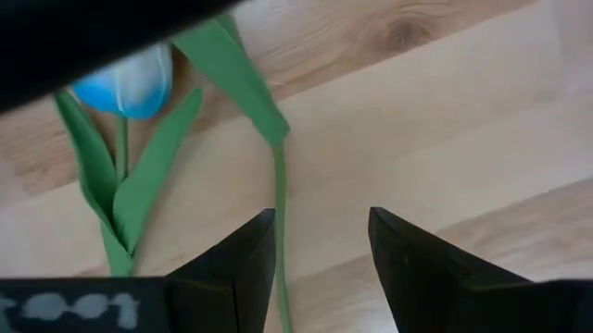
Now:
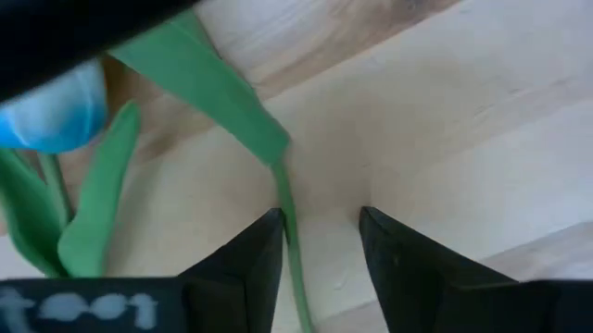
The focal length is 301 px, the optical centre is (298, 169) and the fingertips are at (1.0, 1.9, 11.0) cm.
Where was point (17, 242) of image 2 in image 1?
[83, 188]
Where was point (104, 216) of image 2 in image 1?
[157, 175]
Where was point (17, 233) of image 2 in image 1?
[83, 181]
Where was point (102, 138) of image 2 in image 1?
[166, 112]
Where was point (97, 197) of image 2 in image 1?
[151, 156]
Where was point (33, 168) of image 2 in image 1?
[98, 128]
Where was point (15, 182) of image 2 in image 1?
[84, 139]
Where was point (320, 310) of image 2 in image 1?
[293, 270]
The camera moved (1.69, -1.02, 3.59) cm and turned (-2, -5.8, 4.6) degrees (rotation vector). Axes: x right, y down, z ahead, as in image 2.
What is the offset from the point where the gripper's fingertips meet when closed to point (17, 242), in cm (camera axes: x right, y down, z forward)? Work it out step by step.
In image 1: (83, 188)
Lens distortion: small
With the camera's turn undone = (83, 188) rotated by (2, 5.8, -4.6) degrees = (128, 192)
Shift in x = 128 − 17 = 111 px
Pixels from centre = 128 − 298 = -170 px
Depth = (focal length × move right − pixels from centre × move ahead) ÷ shift = (301 × 1.69 − (-170) × 3.59) ÷ 111 = (508.69 − (-610.3)) ÷ 111 = 1118.99 ÷ 111 = 10.1 cm
Right of the camera ≈ -9.6 cm
Down from the camera ≈ 2.5 cm
Offset = (right, down, depth) − fingertips = (-9.6, 2.5, 10.1) − (1.0, 1.9, 11.0) = (-10.6, 0.6, -0.9) cm
Would closing now pinch that exact spot? no
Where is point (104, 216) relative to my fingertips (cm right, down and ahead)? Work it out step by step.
In image 1: (157, 175)
Lens distortion: small
With the camera's turn undone = (157, 175) rotated by (2, 5.8, -4.6) degrees = (193, 174)
Shift in x = 193 − 104 = 89 px
Pixels from centre = 193 − 298 = -105 px
Depth = (focal length × move right − pixels from centre × move ahead) ÷ shift = (301 × 1.69 − (-105) × 3.59) ÷ 89 = (508.69 − (-376.95)) ÷ 89 = 885.64 ÷ 89 = 10.0 cm
Right of the camera = (x − centre x) × depth ÷ focal length = (104 − 298) × 10.0 ÷ 301 = -6.4 cm
Down from the camera = (y − centre y) × depth ÷ focal length = (216 − 169) × 10.0 ÷ 301 = 1.6 cm
Offset = (right, down, depth) − fingertips = (-6.4, 1.6, 10.0) − (1.0, 1.9, 11.0) = (-7.4, -0.3, -1.0) cm
Would closing now pinch that exact spot? no
